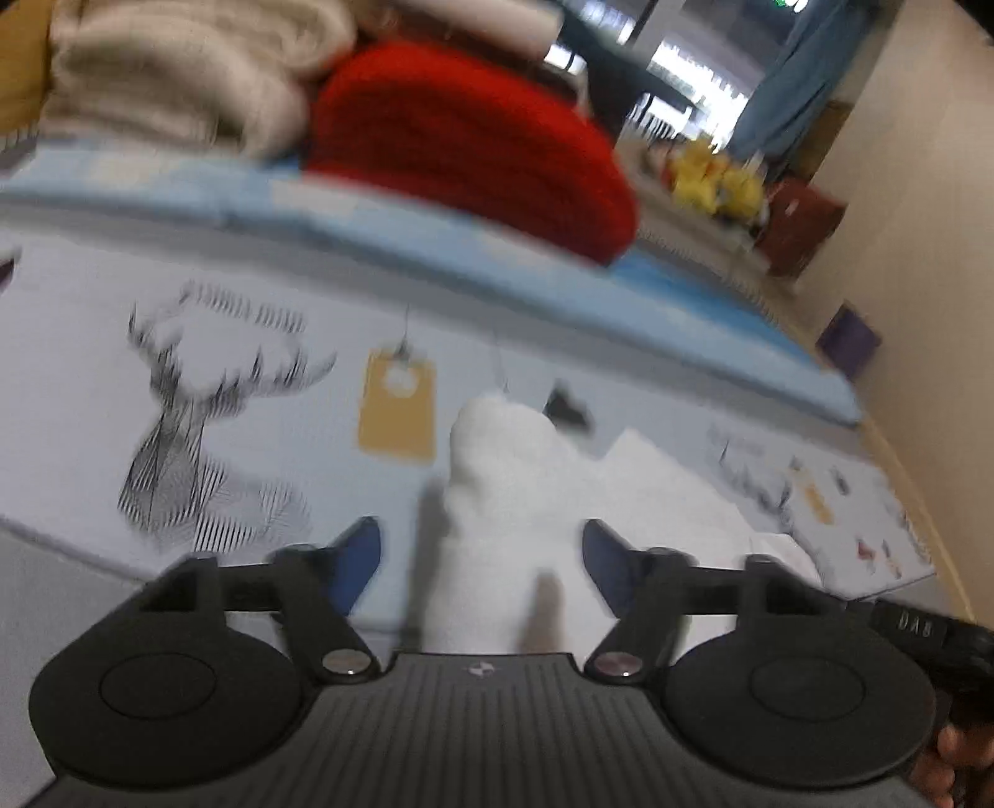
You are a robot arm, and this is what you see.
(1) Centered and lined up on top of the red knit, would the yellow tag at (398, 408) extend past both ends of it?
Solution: No.
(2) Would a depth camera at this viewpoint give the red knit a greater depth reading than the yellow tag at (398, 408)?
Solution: Yes.
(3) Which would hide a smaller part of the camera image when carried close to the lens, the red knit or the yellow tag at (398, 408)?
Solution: The yellow tag.
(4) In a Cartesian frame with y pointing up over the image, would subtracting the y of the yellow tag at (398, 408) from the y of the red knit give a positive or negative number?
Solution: Positive.
